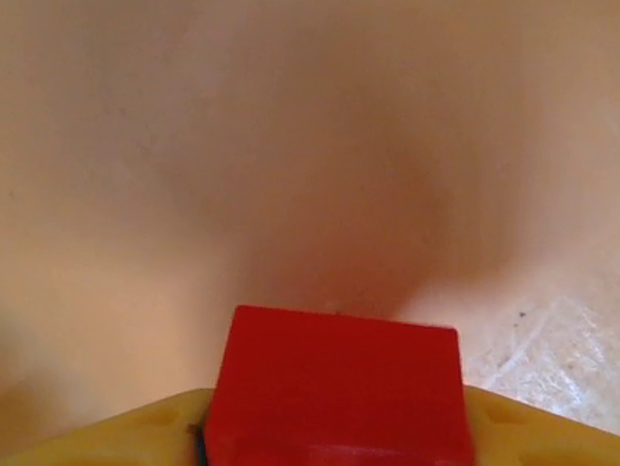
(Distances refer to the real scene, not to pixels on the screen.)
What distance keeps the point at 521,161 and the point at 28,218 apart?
0.305 ft

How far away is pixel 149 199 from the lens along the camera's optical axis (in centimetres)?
10.8

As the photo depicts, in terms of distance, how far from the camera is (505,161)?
0.093 m

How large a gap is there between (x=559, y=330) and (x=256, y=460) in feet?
0.206

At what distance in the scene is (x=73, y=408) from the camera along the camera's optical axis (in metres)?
0.132

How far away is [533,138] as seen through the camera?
9.0 cm

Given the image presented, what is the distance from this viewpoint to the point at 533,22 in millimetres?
82

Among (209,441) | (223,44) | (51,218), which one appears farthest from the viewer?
(51,218)

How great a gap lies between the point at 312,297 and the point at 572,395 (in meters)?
0.053

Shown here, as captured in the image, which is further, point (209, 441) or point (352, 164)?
point (352, 164)

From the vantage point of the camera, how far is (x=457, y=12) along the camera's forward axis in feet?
0.274

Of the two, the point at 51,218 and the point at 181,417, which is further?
the point at 51,218

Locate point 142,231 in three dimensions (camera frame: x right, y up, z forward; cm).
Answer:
(-3.2, 0.0, 11.1)

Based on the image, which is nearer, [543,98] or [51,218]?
[543,98]

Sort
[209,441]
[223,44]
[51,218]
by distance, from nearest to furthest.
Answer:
[209,441] → [223,44] → [51,218]

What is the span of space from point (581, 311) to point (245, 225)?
0.063m

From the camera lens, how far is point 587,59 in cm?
8.3

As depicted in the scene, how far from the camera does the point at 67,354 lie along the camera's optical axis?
12.8cm

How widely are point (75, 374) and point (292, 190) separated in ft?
0.223

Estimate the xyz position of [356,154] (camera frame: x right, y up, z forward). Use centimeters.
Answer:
(0.8, 1.3, 9.7)

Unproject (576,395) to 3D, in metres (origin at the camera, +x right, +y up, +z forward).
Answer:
(0.051, -0.031, 0.110)

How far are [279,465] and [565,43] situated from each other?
0.071m

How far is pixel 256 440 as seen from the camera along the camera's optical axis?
0.070m
